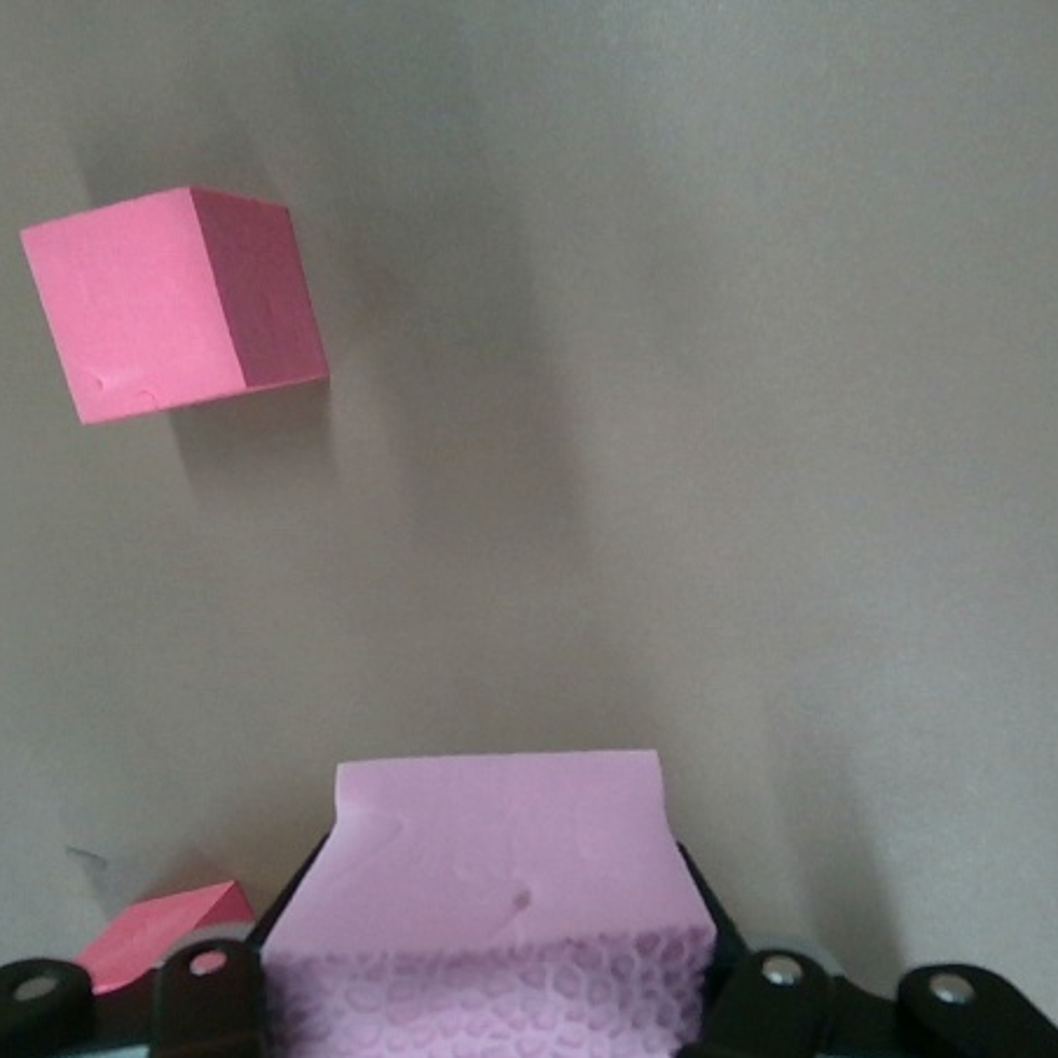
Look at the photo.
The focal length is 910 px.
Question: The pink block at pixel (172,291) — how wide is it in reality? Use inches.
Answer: 3.2

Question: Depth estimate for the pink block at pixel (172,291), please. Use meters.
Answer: 0.266

